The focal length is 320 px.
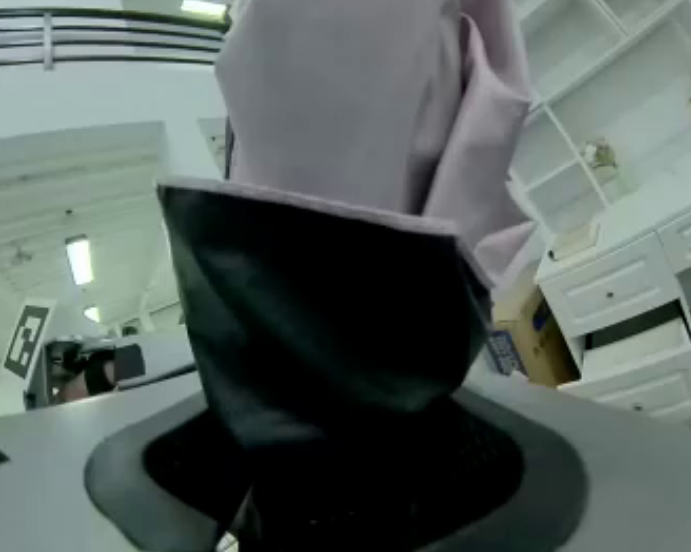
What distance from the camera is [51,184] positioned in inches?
67.68

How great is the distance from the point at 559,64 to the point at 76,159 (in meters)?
2.916

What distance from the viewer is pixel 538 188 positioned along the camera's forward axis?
1379 millimetres

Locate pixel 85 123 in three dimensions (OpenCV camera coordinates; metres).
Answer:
(-1.428, -0.761, 1.278)

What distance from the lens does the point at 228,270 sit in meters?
0.058

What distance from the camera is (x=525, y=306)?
1101 mm

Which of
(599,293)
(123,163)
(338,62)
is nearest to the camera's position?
(338,62)

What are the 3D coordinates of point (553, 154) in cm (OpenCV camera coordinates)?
(97.9, -51.8, 126.3)

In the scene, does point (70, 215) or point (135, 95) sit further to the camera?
point (70, 215)

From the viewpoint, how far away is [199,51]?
208.3 centimetres

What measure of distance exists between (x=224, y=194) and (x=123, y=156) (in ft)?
8.405

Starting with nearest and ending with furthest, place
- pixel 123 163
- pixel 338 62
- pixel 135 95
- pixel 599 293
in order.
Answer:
1. pixel 338 62
2. pixel 599 293
3. pixel 135 95
4. pixel 123 163

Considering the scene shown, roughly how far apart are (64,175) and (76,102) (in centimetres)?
73.5

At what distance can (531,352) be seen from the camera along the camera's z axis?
1.072m

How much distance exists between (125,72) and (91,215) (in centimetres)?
139.2

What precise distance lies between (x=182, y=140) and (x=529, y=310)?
6.417 feet

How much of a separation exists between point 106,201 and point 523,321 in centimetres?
298.2

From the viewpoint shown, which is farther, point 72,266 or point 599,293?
point 72,266

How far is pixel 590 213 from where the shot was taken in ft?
4.125

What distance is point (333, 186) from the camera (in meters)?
0.070

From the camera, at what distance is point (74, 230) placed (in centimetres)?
233.3

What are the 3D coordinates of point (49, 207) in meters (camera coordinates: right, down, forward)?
(-2.352, -0.419, 1.911)

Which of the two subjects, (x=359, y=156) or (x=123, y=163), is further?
(x=123, y=163)
